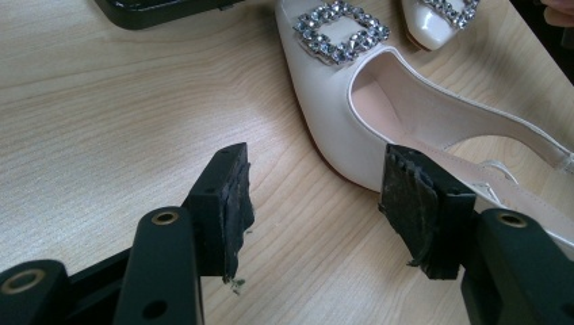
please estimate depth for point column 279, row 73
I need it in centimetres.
about 19.4 centimetres
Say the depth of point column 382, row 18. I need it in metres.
about 0.269 metres
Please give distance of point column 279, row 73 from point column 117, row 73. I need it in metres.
about 0.095 metres
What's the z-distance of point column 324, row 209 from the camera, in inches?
about 6.8 inches
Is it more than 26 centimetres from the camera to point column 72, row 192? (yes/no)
no
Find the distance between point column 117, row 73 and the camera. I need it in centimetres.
about 14.8 centimetres
